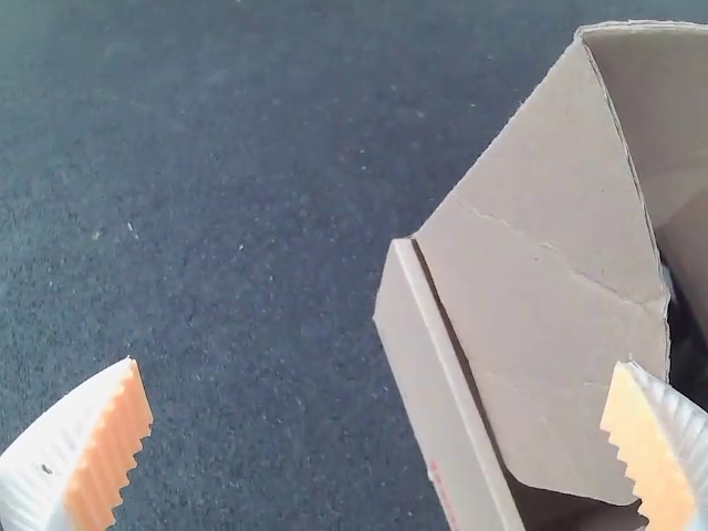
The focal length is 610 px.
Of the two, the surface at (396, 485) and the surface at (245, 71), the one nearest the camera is the surface at (396, 485).
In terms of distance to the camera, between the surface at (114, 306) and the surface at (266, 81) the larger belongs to the surface at (266, 81).
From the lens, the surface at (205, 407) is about 26.1 cm away.
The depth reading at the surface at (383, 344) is 27.7 cm.
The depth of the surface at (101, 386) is 11.2 cm.
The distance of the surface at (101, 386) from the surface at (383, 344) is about 17.6 cm.
